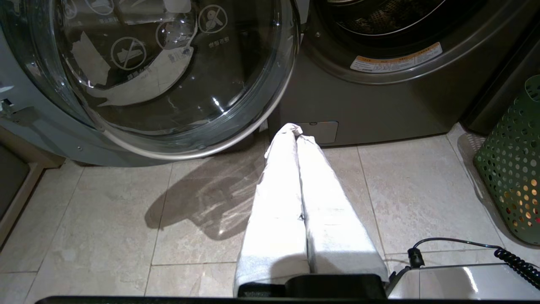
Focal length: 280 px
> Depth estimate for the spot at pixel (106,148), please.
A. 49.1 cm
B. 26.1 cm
A.
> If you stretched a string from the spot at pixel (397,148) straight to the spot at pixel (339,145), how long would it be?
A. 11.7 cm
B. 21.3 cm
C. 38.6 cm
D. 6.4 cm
B.
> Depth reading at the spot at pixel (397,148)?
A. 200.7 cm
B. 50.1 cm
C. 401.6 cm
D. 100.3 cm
D.
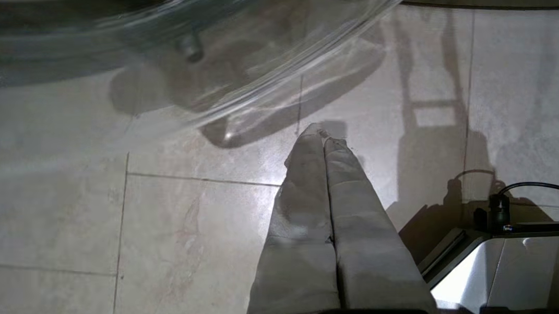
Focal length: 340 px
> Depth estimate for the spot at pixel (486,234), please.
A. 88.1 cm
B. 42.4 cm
B.
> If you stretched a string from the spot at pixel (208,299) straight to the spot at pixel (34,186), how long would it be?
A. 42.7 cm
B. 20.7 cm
A.
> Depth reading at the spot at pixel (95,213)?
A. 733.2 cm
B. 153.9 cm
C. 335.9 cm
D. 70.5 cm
D.
